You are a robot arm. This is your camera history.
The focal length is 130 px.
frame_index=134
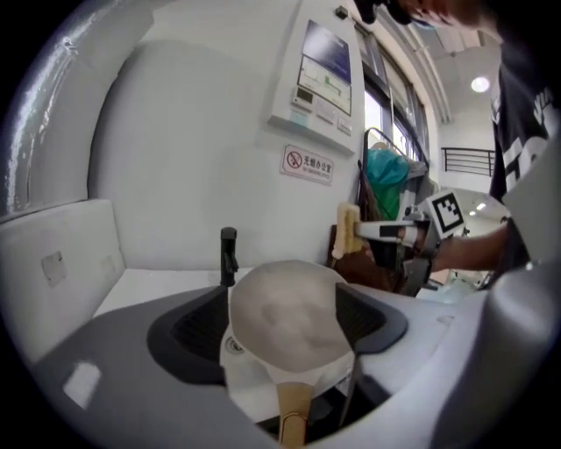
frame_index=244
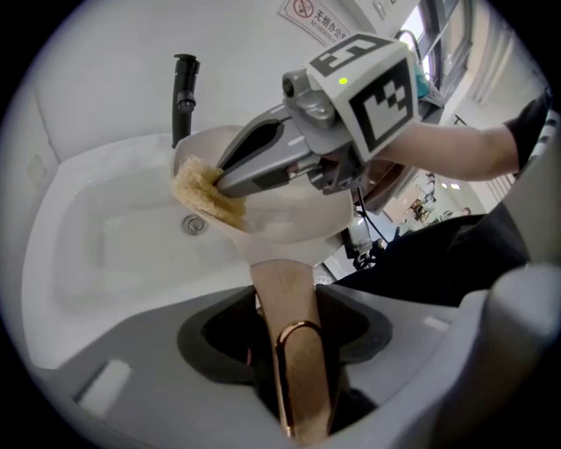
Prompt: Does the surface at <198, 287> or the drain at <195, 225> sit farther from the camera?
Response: the drain at <195, 225>

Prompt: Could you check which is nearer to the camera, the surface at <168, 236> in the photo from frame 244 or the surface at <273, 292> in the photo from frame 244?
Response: the surface at <273, 292> in the photo from frame 244

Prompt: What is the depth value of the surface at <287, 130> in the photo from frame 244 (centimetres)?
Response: 9.8 centimeters

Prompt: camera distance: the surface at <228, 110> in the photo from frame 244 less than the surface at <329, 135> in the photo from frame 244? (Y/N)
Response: N

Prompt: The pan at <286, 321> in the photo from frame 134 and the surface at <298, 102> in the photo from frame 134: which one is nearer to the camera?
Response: the pan at <286, 321> in the photo from frame 134

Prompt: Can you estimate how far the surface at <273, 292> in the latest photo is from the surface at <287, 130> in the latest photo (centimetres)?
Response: 12.8 centimeters

